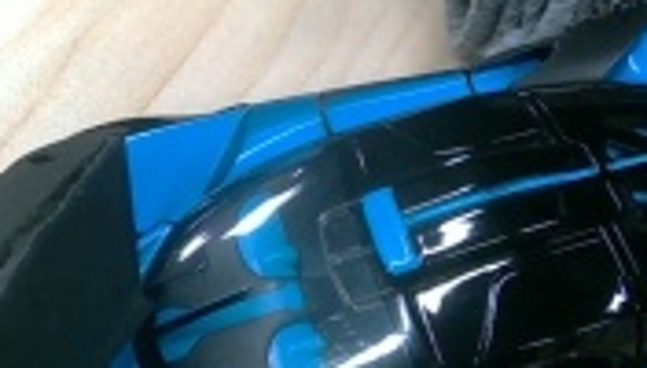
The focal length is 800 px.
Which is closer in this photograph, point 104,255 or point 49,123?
point 104,255

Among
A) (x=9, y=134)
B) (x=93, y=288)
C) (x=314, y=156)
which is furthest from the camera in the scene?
(x=9, y=134)

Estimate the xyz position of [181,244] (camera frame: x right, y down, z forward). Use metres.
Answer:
(-0.019, 0.008, 0.108)

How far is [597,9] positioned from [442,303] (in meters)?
0.067

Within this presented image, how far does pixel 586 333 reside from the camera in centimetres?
9.7

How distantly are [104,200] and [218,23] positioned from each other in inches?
3.31

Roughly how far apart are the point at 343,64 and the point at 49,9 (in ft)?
0.201

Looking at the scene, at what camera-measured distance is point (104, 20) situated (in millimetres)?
163

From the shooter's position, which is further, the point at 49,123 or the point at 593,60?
the point at 49,123

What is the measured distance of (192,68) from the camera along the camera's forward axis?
0.156 m

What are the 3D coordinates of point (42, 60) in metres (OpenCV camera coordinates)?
(-0.054, -0.024, 0.157)

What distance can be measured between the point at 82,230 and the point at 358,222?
36mm

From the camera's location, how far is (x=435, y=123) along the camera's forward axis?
0.373ft

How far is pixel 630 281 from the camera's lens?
9.9 cm

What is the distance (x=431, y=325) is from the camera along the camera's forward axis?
0.098 metres

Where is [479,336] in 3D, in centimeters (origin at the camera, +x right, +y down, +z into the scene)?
(1.9, 1.8, 9.7)

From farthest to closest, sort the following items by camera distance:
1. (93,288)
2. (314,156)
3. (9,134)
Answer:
(9,134) → (314,156) → (93,288)

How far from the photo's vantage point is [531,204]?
101 mm

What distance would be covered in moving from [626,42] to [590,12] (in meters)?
0.012

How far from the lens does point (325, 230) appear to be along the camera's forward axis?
106 mm

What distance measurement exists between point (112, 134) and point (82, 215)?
16 millimetres

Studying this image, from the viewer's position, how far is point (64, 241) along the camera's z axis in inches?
3.06
